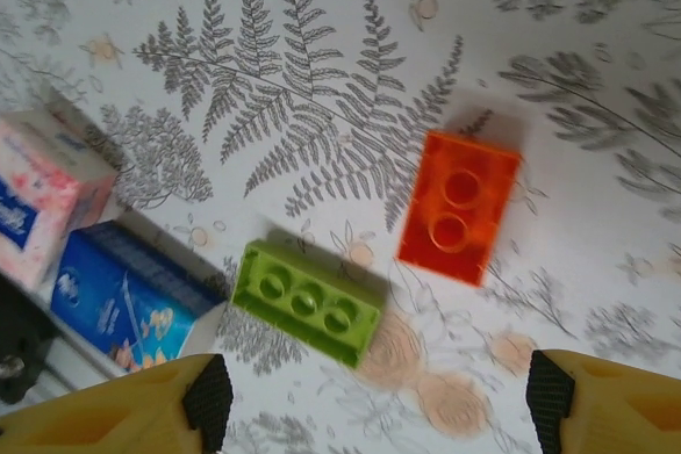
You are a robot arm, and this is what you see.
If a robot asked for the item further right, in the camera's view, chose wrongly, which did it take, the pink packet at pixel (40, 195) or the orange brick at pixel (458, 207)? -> The pink packet
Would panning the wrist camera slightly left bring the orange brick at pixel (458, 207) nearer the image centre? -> No
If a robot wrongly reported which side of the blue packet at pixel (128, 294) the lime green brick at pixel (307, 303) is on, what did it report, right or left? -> Left
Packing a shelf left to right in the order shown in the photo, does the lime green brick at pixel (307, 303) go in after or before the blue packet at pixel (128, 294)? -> After
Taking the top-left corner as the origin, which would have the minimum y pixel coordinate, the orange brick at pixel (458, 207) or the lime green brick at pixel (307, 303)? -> The orange brick
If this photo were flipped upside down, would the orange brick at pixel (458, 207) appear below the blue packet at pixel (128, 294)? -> Yes
